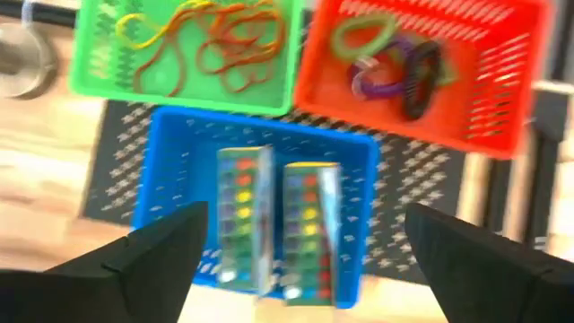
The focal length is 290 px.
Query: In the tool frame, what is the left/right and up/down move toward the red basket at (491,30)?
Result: 6.0 inches right, then 2.9 inches up
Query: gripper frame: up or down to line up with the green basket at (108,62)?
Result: up
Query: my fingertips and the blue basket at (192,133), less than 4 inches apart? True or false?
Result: false
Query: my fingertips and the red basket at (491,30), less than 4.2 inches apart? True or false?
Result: false
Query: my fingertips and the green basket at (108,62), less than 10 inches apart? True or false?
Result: true
